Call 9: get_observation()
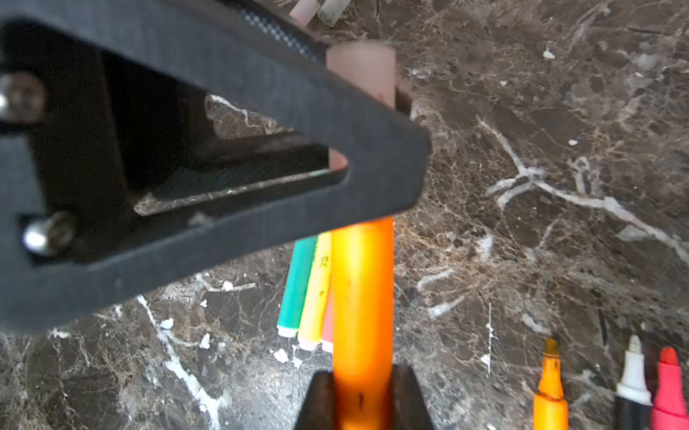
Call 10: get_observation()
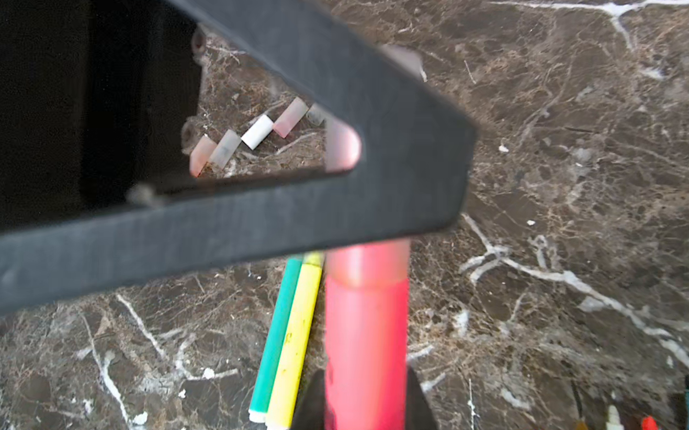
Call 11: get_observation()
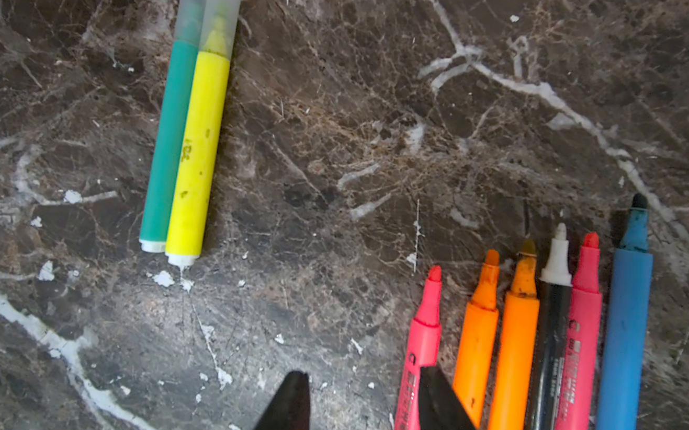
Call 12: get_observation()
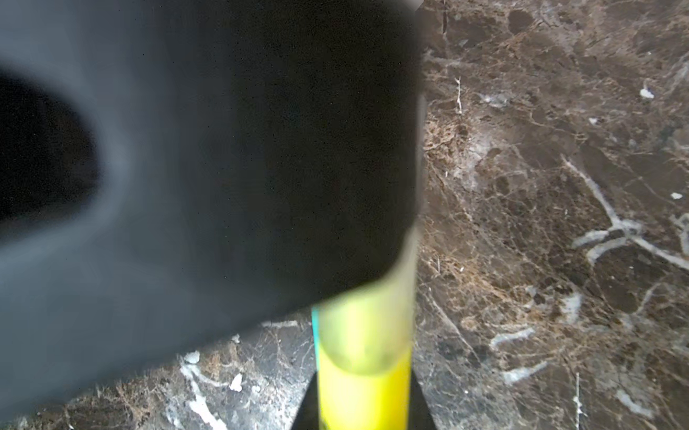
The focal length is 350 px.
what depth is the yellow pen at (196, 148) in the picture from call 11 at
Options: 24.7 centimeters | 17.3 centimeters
17.3 centimeters
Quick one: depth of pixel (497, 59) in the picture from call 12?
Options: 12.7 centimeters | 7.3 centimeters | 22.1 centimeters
22.1 centimeters
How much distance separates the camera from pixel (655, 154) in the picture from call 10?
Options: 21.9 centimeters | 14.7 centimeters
21.9 centimeters
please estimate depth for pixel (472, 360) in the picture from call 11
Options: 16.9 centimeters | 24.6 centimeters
16.9 centimeters
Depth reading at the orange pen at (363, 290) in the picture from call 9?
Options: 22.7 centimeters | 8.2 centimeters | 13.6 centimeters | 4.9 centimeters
8.2 centimeters
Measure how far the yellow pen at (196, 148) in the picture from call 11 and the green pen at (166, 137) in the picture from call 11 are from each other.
1.7 centimeters.
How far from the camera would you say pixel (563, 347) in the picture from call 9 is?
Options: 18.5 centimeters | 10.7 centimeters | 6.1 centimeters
18.5 centimeters
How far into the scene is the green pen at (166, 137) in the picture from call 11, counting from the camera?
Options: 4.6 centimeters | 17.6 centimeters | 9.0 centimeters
17.6 centimeters
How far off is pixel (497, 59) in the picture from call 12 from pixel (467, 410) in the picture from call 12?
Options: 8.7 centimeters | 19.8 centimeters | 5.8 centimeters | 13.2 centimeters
19.8 centimeters
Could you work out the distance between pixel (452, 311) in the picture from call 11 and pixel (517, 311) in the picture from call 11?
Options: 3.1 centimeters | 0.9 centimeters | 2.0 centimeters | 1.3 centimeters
3.1 centimeters
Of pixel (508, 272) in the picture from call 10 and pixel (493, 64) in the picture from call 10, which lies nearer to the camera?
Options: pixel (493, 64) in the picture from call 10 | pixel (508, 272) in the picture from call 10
pixel (508, 272) in the picture from call 10
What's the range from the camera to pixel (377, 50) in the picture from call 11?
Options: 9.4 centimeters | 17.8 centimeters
17.8 centimeters
